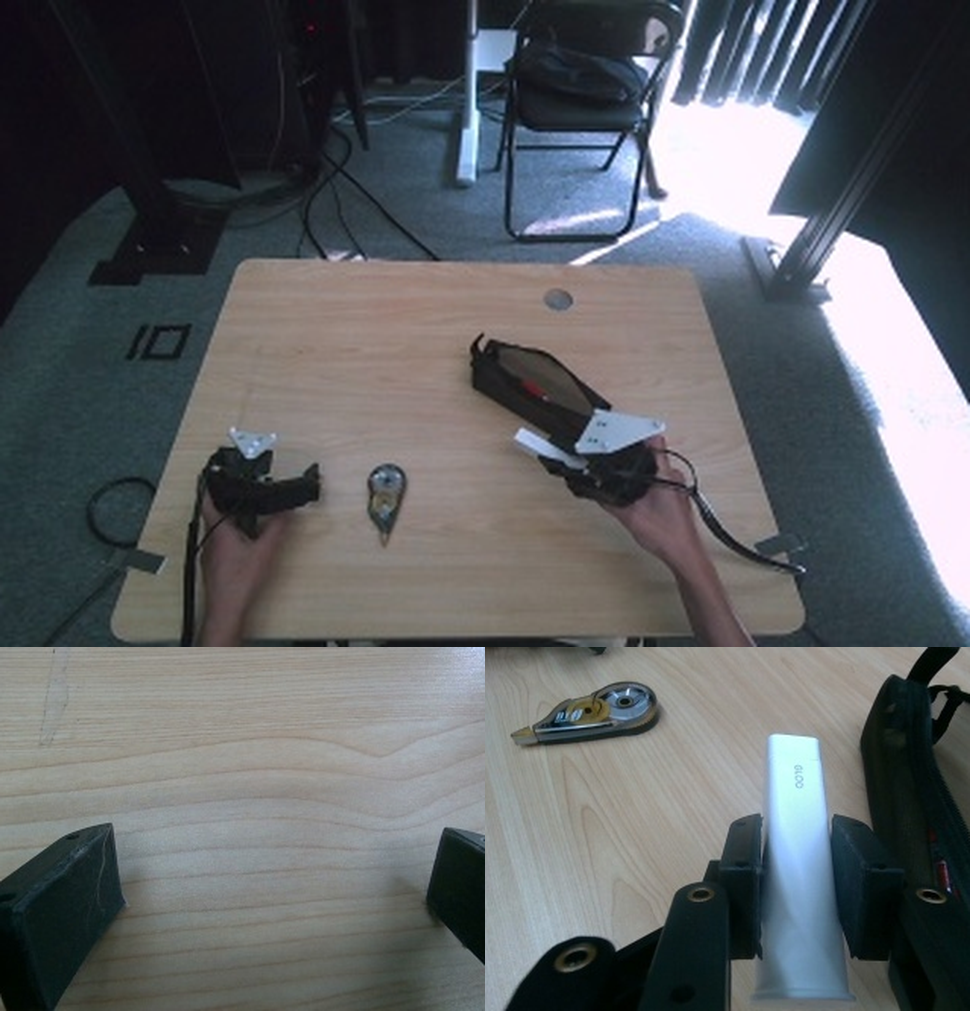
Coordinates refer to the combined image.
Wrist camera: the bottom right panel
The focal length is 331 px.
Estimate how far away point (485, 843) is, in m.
0.190
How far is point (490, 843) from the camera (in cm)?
19.0
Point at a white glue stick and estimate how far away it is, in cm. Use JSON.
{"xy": [794, 867], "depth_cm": 9.5}
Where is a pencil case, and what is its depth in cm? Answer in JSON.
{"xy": [931, 789], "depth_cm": 14.6}
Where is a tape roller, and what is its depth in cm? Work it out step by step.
Location: (594, 712)
Opposite edges: (581, 698), (587, 738)
Apparent size = √((587 - 581)² + (738 - 698)²) = 40 px
Physical size ≈ 3.1 cm
Depth = focal length · physical size / apparent size = 331 · 3.1 / 40 = 25.7 cm
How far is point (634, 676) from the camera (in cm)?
29.4
